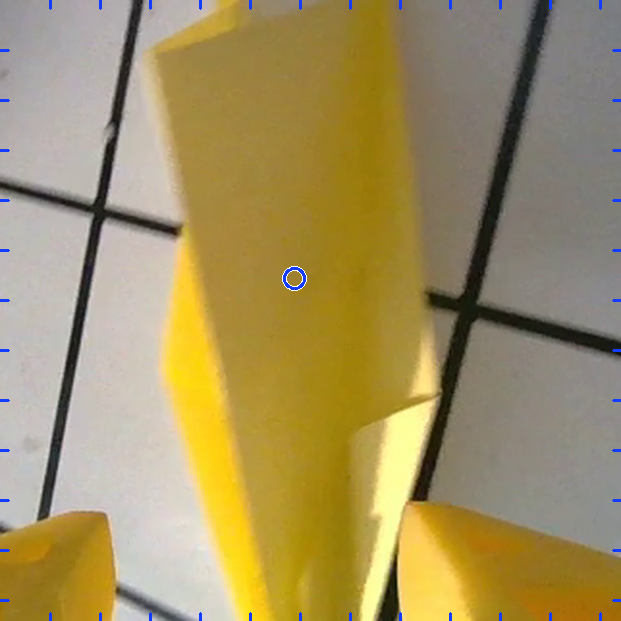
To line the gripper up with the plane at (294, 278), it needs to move 9 mm to the right.
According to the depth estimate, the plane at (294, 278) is 143 mm from the camera.
